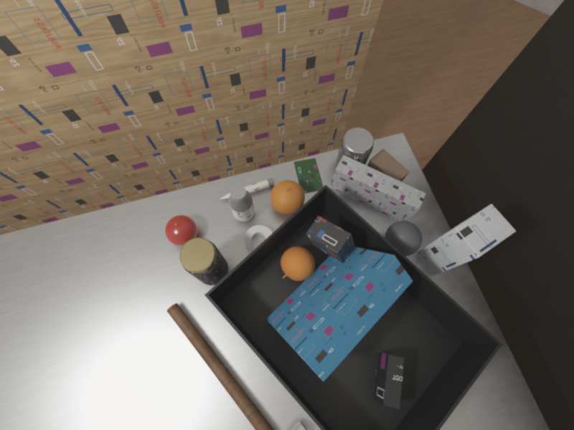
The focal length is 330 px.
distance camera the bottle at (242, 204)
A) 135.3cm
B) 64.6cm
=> B
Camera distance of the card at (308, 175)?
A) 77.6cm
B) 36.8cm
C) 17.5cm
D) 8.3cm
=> A
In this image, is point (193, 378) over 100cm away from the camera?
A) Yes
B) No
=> B
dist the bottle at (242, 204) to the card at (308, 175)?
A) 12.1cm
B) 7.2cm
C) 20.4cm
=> C
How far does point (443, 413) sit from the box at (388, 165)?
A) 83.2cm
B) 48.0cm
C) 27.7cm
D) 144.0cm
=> B
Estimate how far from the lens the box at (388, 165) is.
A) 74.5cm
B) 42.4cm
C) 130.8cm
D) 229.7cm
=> A
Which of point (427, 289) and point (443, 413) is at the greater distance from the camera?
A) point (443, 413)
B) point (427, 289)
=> B
